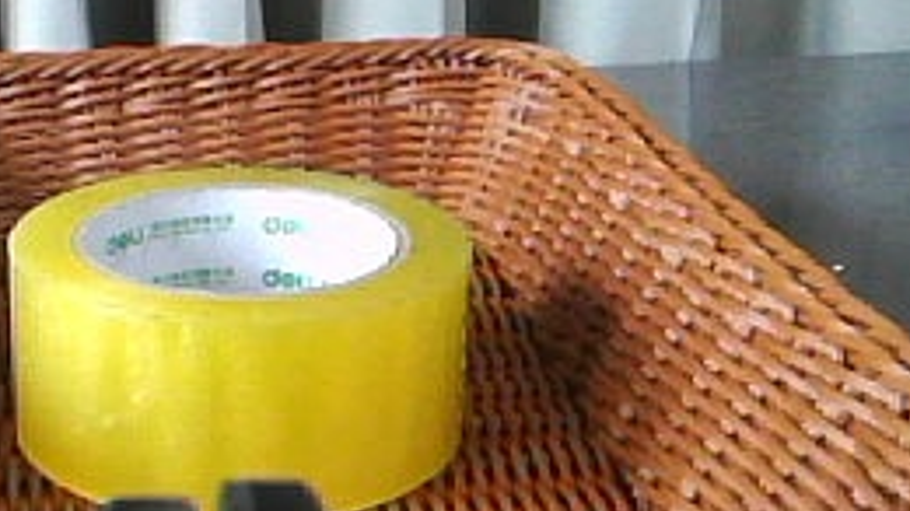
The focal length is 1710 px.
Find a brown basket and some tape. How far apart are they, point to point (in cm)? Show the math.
Brown basket: pixel (715, 488), depth ~ 37.4 cm
Tape: pixel (218, 323), depth ~ 35.5 cm
Difference across the image ~ 11.4 cm
Depth difference = 37.4 - 35.5 = 1.9 cm
Distance = sqrt(difference across the image**2 + depth difference**2) = sqrt(11.4**2 + 1.9**2) = 11.6 cm
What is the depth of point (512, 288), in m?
0.516
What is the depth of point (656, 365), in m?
0.417
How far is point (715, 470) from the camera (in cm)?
37.6
